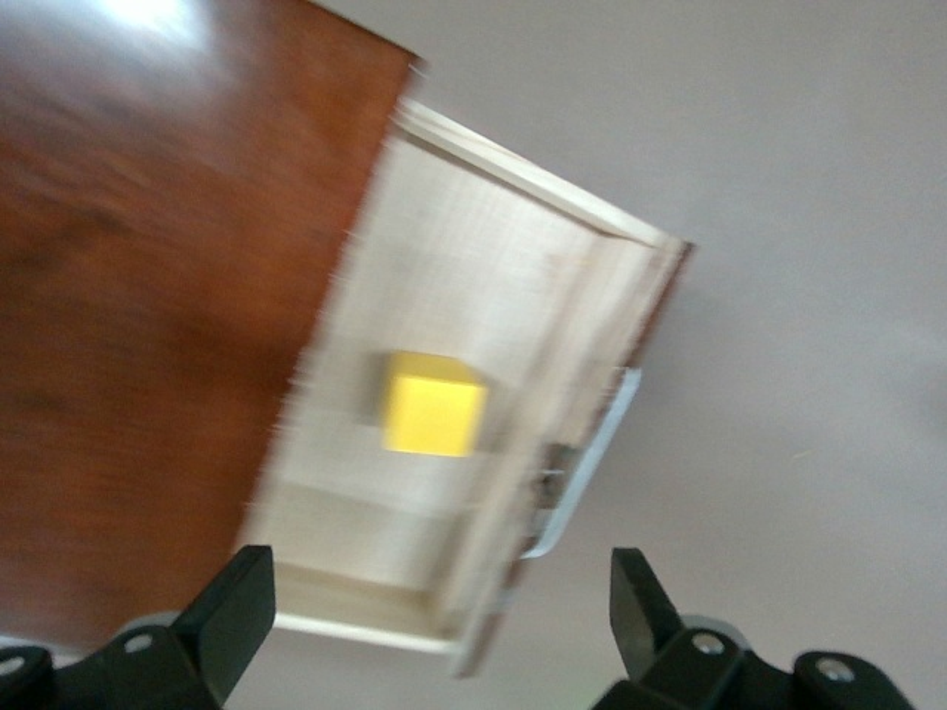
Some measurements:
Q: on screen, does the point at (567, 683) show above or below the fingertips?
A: Below
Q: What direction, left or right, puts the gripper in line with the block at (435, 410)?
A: Left
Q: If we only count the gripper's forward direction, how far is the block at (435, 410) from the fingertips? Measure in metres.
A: Approximately 0.188 metres
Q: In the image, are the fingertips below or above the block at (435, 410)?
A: Below
